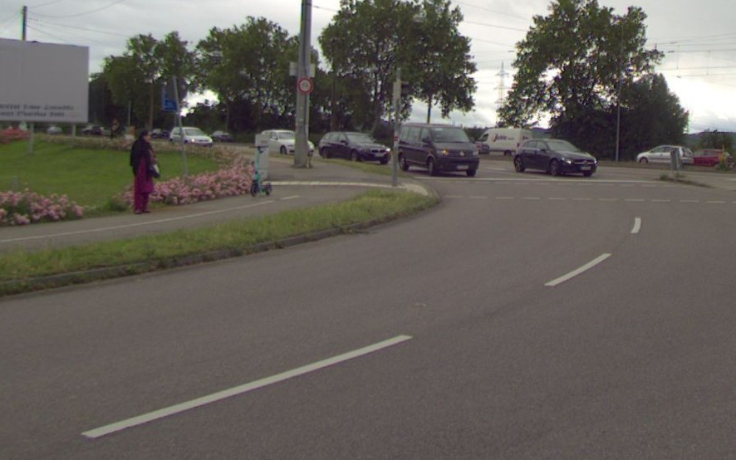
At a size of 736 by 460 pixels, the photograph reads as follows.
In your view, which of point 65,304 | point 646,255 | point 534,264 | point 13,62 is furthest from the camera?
point 13,62

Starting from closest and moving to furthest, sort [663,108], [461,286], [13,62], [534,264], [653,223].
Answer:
[461,286], [534,264], [653,223], [13,62], [663,108]

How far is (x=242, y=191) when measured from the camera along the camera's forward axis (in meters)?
21.9

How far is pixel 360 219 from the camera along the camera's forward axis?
50.1 feet

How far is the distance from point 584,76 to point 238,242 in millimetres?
62780

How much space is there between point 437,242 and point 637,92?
58.6 m

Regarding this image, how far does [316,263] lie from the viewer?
1104 centimetres

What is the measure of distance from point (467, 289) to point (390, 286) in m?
0.86

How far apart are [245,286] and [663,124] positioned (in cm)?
6289

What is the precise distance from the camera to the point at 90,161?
41400mm

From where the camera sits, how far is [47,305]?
8.50 m

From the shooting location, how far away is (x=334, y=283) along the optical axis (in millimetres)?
9499

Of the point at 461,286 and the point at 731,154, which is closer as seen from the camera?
the point at 461,286

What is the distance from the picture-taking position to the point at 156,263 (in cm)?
1077

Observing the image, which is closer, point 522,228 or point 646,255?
point 646,255

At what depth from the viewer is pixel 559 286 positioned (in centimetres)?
914

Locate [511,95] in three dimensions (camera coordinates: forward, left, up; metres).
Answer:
(76.61, -13.60, 12.23)

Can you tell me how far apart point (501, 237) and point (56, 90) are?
43.3 metres

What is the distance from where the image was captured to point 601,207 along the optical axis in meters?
19.4

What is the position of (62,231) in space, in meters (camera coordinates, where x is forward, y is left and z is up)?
(13.50, 4.81, 0.01)

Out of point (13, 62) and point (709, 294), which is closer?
point (709, 294)

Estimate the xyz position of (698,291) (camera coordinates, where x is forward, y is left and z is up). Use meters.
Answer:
(8.77, -3.57, -0.65)

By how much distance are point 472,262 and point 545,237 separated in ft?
10.3
